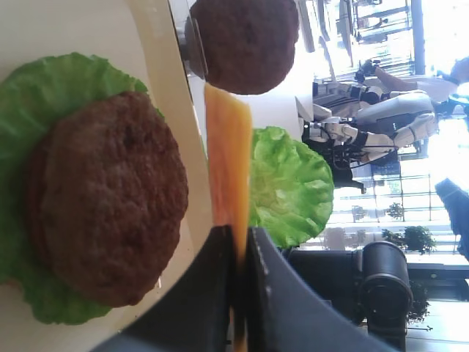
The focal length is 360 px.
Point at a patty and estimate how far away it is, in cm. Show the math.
Pixel: (108, 192)
Edges: (89, 105), (126, 304)
Size in pixels = √((126 − 89)² + (304 − 105)²) = 202 px
Real size ≈ 8.2 cm
Depth = focal length × real size ÷ size in pixels = 360 × 8.2 ÷ 202 = 14.6 cm
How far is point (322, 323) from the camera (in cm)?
6.7
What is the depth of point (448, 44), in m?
3.62
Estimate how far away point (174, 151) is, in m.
0.19
